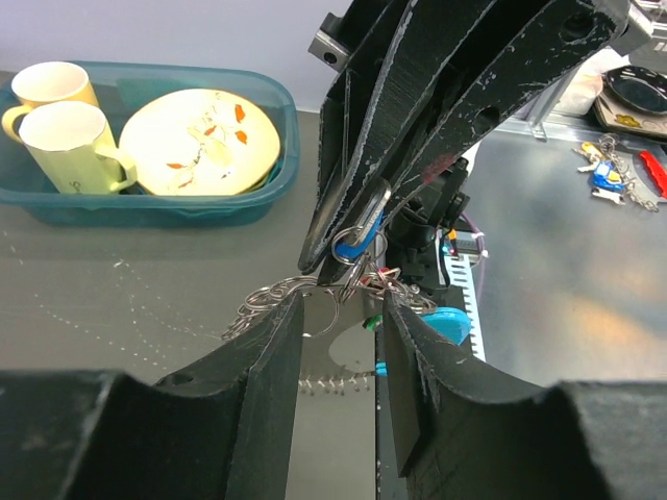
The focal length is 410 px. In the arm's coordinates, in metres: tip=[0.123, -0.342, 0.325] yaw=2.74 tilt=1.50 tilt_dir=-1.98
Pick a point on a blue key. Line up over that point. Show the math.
Blue key: at (352, 242)
Spot straight below the gripper: (311, 454)
Error right in the image: about 0.002 m
Error up in the image: about 0.013 m
Image right, in the arm's axes = (cos(yaw), sin(yaw)) = (cos(2.74), sin(2.74)) = (-0.920, 0.391)
Image up, in the arm's axes = (-sin(yaw), cos(yaw)) = (-0.391, -0.920)
Move = error right * image right + error up * image up = 0.002 * (-0.920, 0.391) + 0.013 * (-0.391, -0.920) = (-0.007, -0.011) m
Target = tip + move = (0.123, -0.342) + (-0.007, -0.011) = (0.116, -0.353) m
Distance to move = sqrt((-0.007)^2 + (-0.011)^2) = 0.013 m
Lined up before the move (within 0.02 m)? 0.013 < 0.02, so yes
